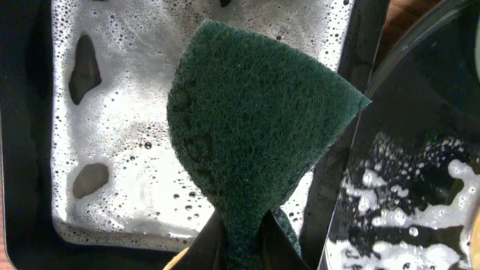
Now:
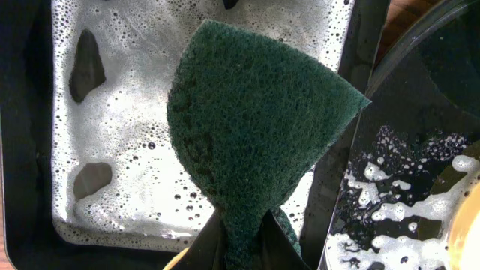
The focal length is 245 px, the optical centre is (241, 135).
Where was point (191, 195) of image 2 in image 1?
[190, 194]
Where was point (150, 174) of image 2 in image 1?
[147, 173]
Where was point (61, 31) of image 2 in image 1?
[61, 32]
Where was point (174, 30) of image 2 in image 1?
[170, 29]
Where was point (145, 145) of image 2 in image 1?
[142, 145]
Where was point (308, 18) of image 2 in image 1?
[306, 17]
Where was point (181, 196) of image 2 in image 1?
[180, 196]
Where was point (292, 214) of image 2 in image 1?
[291, 214]
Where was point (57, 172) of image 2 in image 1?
[56, 172]
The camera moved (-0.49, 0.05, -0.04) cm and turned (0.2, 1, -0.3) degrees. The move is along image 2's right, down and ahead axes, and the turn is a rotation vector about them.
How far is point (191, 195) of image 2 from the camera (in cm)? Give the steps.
Match in image 1: (190, 194)
Lens distortion: small
Corrected for the turn = (190, 194) rotated by (-0.2, -1, 0.3) degrees = (185, 195)
Parallax in x = 185 − 191 = -6 px, too small to triangulate
Depth by eye ≈ 17.5 cm
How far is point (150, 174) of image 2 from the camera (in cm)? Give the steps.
Match in image 1: (147, 173)
Lens distortion: small
Corrected for the turn = (147, 173) rotated by (-0.2, -1, 0.3) degrees = (142, 174)
Parallax in x = 142 − 150 = -8 px, too small to triangulate
Depth by eye ≈ 16.9 cm
